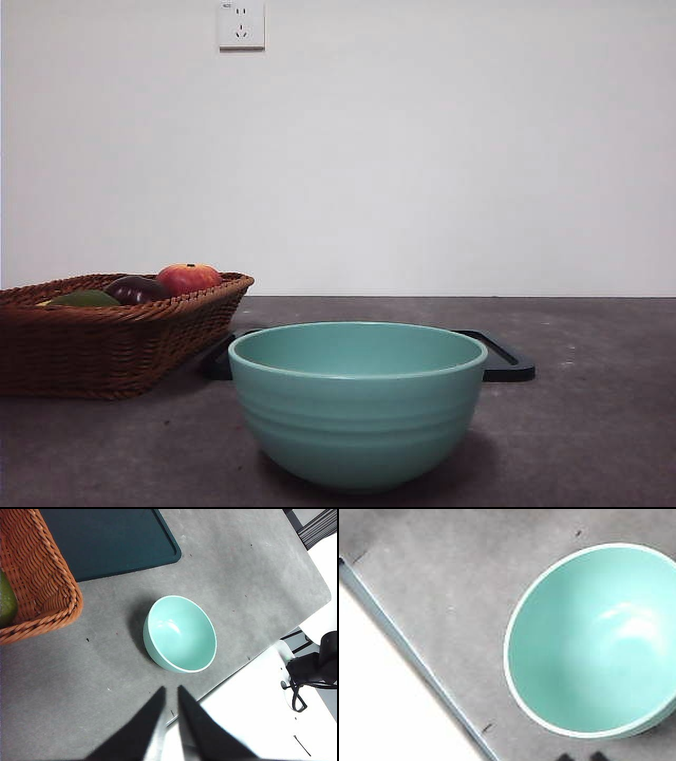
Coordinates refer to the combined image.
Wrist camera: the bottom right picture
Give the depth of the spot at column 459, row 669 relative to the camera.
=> approx. 43.0 centimeters
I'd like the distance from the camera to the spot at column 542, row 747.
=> approx. 37.3 centimeters
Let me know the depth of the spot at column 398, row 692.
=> approx. 44.7 centimeters
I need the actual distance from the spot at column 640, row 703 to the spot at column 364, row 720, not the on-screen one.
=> approx. 21.6 centimeters
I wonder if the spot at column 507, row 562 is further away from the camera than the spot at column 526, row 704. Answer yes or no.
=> yes
